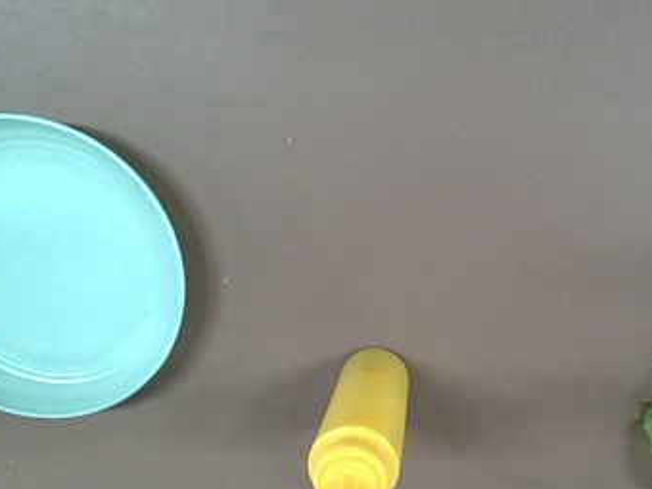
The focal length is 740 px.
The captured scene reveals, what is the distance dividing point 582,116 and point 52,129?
32.6cm

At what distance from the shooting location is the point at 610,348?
0.486 meters

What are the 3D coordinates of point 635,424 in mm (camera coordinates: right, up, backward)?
(219, -127, -493)

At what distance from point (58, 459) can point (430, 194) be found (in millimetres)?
331

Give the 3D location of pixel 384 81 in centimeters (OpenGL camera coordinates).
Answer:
(3.8, 10.0, -47.4)

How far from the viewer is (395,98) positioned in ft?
1.557

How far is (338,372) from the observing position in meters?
0.515

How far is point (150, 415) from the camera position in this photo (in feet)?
1.775

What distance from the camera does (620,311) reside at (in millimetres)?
479

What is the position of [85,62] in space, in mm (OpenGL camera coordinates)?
(-146, 111, -498)

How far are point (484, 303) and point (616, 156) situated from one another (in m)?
0.129

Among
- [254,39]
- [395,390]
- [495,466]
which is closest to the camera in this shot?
[395,390]

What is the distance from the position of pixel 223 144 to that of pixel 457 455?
0.872ft

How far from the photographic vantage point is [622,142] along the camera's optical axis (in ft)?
1.505

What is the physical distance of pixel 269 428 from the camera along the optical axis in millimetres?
531

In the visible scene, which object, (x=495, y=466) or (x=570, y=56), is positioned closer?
(x=570, y=56)

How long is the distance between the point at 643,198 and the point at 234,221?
26.7 cm

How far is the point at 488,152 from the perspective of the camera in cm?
47.2

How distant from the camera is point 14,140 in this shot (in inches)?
19.77

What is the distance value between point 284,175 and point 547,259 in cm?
18.0

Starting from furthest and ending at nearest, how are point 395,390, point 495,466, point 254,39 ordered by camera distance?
1. point 495,466
2. point 254,39
3. point 395,390

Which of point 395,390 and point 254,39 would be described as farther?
point 254,39

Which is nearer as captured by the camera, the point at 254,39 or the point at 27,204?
the point at 254,39
